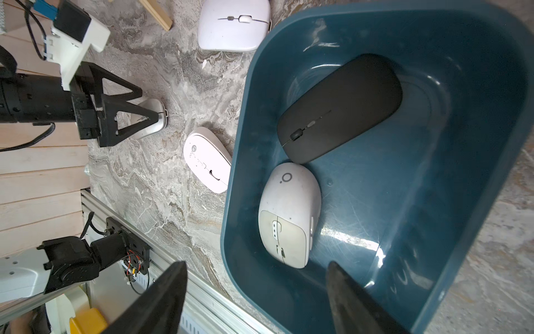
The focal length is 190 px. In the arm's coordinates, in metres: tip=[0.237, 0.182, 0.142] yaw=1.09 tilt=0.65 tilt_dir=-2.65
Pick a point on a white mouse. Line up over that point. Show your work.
White mouse: at (290, 203)
Where the gripper would land: (314, 208)
Error right in the image ~ -0.022 m
Error up in the image ~ 0.003 m
Image right, in the arm's axes = (cos(yaw), sin(yaw)) = (cos(1.09), sin(1.09)) = (0.462, 0.887)
Image up, in the arm's axes = (-sin(yaw), cos(yaw)) = (-0.887, 0.462)
Move = error right * image right + error up * image up = -0.022 * (0.462, 0.887) + 0.003 * (-0.887, 0.462) = (-0.013, -0.018) m
New position = tip + move = (0.237, 0.182) + (-0.013, -0.018) = (0.224, 0.164) m
Length of the move = sqrt((-0.013)**2 + (-0.018)**2) = 0.022 m
Lined up before the move (within 0.02 m)? 0.022 >= 0.02, so no
